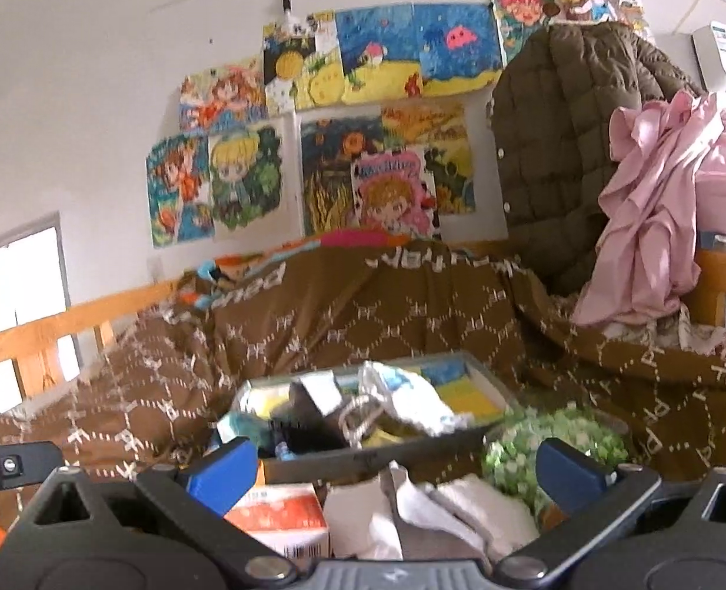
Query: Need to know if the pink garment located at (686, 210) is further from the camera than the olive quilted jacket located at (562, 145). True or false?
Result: false
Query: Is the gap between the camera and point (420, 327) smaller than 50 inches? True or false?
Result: true
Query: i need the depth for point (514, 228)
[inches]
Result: Approximately 39.9 inches.
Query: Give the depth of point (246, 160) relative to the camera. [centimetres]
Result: Looks like 135.2 centimetres.
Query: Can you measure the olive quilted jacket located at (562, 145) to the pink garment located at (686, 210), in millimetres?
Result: About 405 millimetres, straight-line.
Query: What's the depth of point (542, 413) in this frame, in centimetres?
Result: I'd say 39.6 centimetres.
